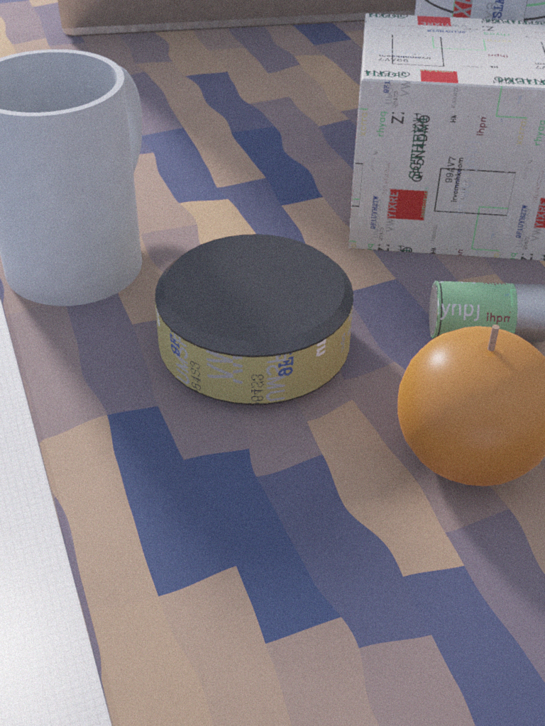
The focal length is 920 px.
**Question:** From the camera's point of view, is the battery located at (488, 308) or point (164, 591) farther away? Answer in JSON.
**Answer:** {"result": "battery located at (488, 308)"}

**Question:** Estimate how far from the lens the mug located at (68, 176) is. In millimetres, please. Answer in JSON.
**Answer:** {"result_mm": 393}

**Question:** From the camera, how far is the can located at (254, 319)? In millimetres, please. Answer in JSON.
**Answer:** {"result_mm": 374}

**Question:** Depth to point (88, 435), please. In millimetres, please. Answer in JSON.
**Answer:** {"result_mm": 372}

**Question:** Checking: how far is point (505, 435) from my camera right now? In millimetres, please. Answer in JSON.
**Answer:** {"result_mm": 319}

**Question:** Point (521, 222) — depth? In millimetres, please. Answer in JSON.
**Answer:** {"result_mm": 455}

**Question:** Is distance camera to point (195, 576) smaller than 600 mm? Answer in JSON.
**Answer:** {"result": true}

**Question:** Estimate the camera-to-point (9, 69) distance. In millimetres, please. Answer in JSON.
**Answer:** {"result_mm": 419}

